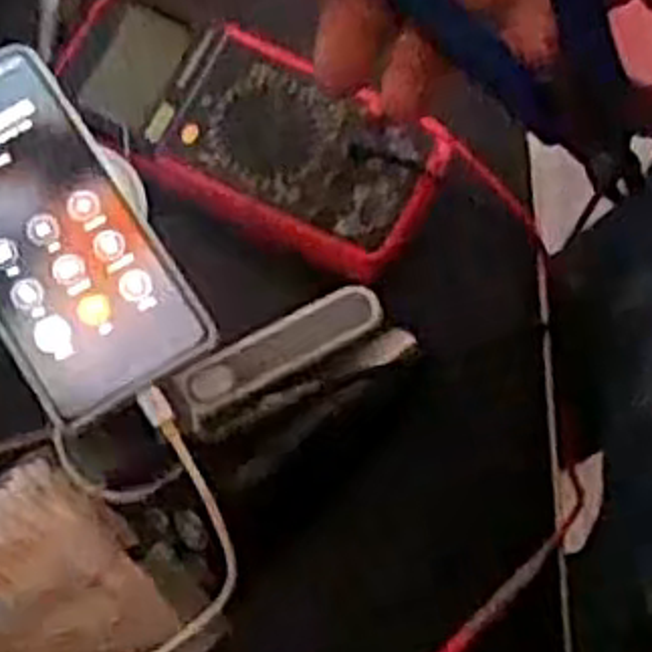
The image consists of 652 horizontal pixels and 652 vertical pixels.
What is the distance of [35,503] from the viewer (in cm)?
55.0

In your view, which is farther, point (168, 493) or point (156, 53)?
point (156, 53)

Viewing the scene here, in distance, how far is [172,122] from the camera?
1.950ft

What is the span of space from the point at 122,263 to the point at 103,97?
11.2cm

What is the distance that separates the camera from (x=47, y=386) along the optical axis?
514mm

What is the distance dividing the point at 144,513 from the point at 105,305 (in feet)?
0.317

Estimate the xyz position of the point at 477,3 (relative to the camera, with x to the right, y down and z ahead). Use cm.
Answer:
(4.1, -8.7, 34.7)

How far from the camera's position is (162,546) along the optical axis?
54.0 centimetres

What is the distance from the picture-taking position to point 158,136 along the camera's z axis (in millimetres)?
597

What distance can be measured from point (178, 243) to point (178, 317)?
8.5 centimetres

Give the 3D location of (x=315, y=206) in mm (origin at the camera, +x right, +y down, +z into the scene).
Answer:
(-5, -55, 590)

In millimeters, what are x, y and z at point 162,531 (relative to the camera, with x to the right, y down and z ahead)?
(-72, 91, 541)

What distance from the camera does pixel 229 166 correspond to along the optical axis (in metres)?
0.592

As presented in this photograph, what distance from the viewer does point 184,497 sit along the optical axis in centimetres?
54.0

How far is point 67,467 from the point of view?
56.2 centimetres

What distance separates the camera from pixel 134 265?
0.526 m

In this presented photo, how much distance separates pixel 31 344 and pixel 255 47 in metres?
0.188

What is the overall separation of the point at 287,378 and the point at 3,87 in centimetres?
17.9

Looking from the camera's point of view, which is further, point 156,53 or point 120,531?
point 156,53

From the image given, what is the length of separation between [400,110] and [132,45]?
301 mm
